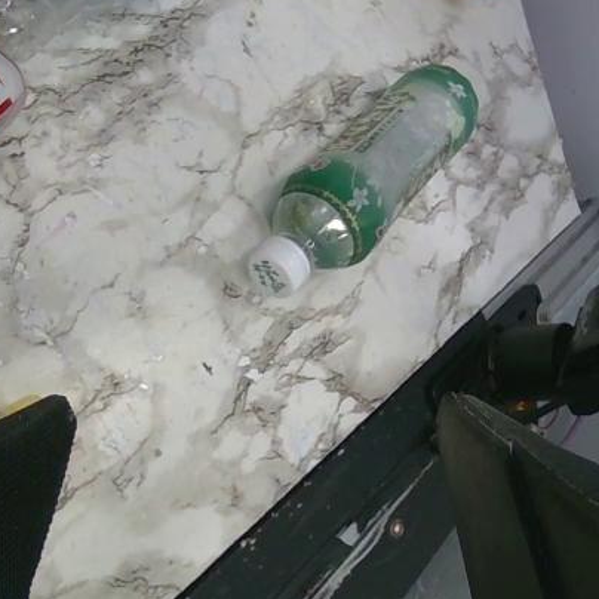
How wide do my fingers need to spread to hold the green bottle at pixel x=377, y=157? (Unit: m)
0.056 m

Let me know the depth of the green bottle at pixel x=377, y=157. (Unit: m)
0.363 m

